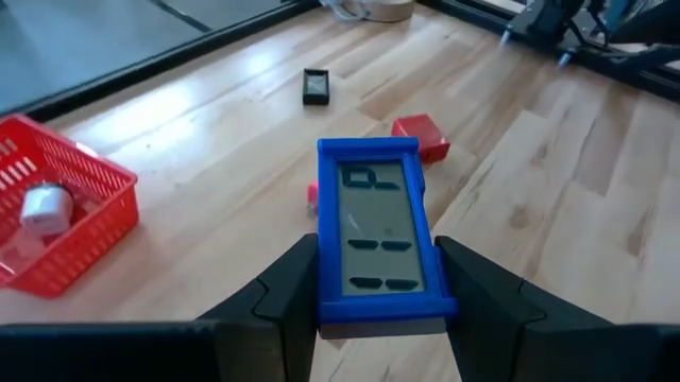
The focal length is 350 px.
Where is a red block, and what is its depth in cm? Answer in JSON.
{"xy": [417, 126], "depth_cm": 39.8}
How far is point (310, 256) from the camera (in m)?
0.086
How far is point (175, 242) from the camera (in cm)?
30.6
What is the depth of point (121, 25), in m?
2.096
